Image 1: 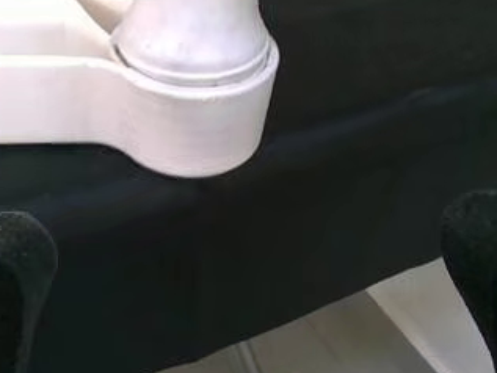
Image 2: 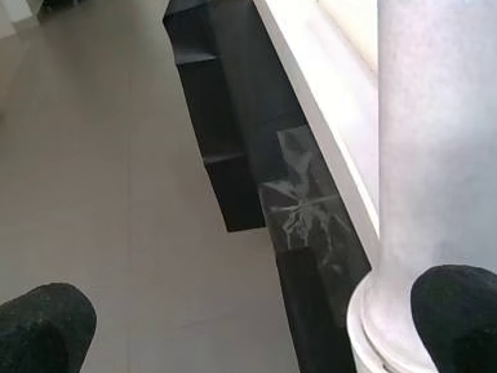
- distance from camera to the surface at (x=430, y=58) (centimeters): 11.7
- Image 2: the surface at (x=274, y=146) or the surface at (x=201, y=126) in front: surface at (x=274, y=146)
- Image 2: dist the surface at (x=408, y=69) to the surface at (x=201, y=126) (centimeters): 74.6
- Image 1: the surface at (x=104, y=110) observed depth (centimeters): 21.2
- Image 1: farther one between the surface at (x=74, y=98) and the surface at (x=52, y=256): surface at (x=74, y=98)
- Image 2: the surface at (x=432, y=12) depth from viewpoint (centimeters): 11.3
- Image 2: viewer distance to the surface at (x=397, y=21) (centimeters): 12.1
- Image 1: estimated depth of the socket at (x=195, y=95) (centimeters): 19.7
